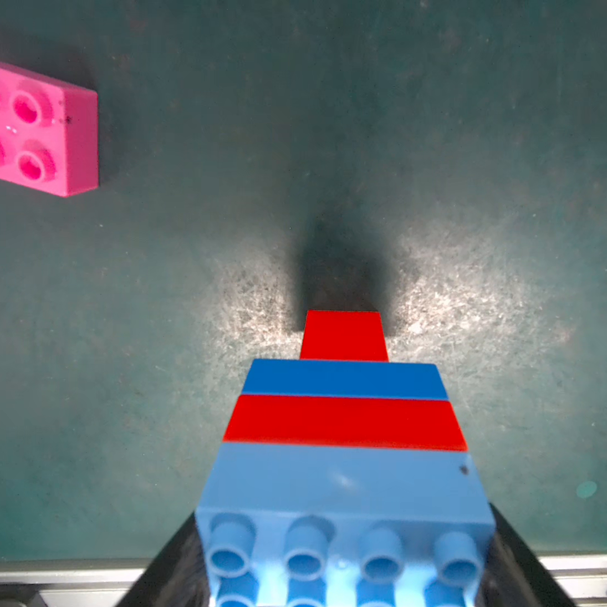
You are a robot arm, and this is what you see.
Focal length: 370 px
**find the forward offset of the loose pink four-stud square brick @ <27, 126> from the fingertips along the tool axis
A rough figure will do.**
3 inches

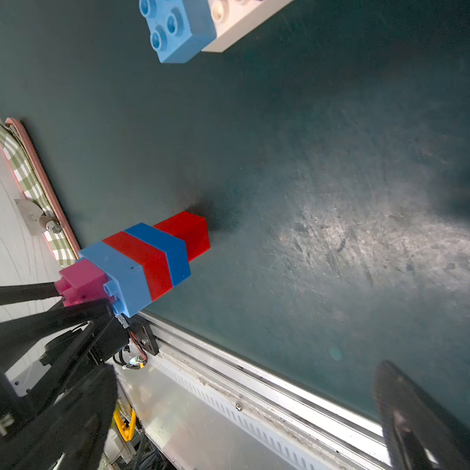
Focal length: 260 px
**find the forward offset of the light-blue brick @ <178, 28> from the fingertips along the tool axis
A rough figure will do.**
4 inches

